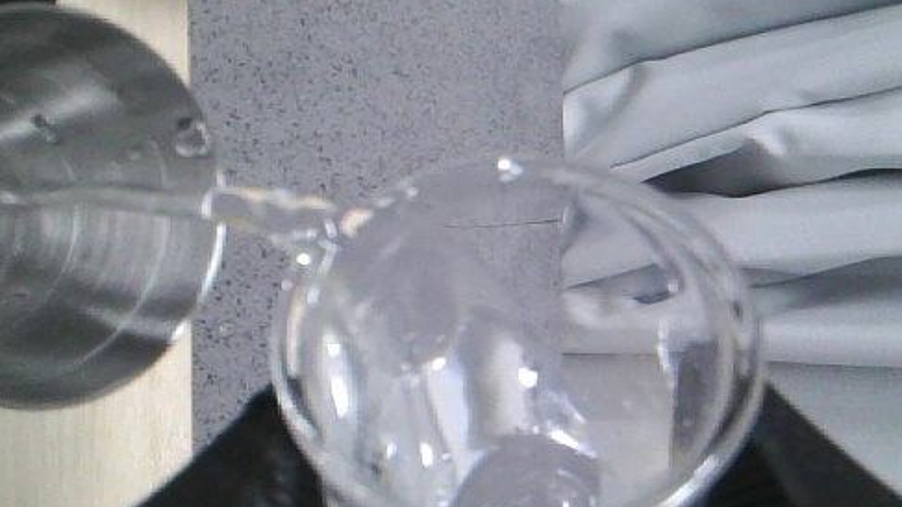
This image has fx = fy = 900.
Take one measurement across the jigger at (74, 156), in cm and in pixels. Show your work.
Physical size ≈ 4.7 cm
Edge pixels: (74, 12), (74, 400)
Size in pixels = 400 - 12 = 388 px
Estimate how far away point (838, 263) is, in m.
0.498
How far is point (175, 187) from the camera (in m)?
0.125
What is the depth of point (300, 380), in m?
0.101
